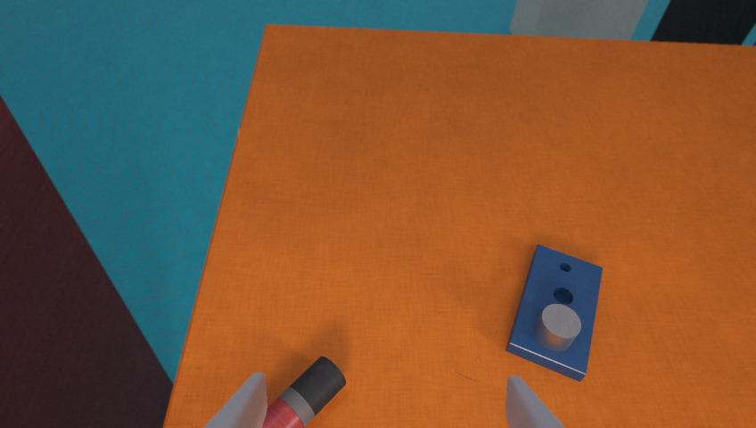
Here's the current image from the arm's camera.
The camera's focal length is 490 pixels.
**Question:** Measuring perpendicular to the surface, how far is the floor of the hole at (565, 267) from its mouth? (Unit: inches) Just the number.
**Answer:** 0.2

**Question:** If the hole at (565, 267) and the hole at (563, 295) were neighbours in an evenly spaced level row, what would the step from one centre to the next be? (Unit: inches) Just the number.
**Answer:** 0.8

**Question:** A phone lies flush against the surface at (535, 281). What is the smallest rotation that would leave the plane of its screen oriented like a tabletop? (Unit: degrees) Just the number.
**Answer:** 0

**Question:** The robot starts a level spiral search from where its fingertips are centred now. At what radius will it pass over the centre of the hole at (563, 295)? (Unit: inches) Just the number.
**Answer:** 5.6

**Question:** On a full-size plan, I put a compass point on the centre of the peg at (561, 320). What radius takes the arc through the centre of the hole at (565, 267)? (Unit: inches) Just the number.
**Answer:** 1.9

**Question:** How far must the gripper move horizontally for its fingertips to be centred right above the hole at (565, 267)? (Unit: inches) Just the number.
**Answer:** 6.4

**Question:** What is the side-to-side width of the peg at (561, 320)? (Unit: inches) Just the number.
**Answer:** 0.8

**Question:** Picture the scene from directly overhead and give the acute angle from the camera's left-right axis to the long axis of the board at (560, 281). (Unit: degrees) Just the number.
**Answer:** 66

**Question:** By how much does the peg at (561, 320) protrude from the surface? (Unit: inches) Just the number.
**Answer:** 0.6

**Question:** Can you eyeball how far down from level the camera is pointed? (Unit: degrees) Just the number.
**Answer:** 48

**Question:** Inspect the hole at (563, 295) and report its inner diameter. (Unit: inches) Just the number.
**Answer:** 0.4

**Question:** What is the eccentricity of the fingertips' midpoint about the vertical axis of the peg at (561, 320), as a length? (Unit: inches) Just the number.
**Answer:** 4.7

